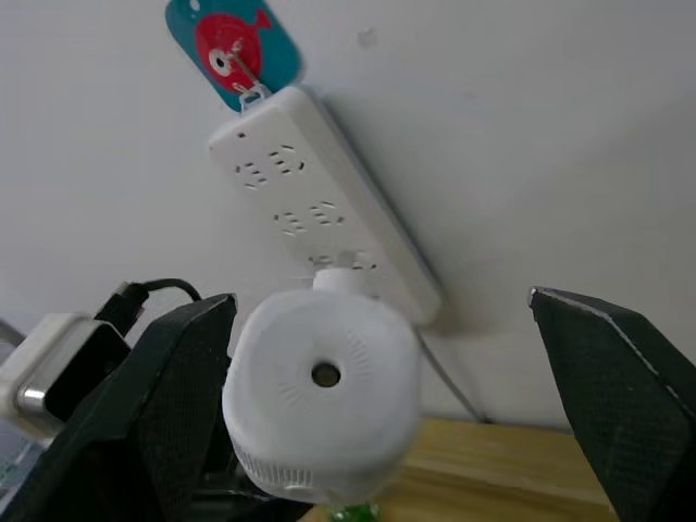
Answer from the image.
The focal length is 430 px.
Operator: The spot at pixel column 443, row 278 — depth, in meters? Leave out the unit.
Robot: 0.31
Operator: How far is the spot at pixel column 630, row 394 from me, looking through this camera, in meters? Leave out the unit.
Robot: 0.07
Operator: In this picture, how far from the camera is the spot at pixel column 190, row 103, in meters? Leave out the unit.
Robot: 0.29
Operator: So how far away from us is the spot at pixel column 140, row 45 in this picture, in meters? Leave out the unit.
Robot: 0.27
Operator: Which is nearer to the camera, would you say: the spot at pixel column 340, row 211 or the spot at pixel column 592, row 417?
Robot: spot at pixel column 592, row 417
